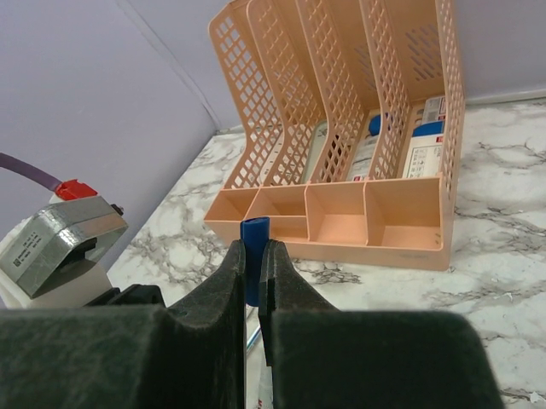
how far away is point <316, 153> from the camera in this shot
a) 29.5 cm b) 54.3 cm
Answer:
b)
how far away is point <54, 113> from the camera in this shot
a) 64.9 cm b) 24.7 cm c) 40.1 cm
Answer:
a)
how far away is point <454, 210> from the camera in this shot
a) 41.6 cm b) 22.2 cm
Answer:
a)
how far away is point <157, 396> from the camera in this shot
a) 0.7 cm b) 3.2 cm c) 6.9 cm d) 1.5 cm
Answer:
b)
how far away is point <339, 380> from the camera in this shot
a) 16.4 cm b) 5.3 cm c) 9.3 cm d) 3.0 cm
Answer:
d)
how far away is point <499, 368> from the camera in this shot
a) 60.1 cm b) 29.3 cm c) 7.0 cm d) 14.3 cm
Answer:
b)
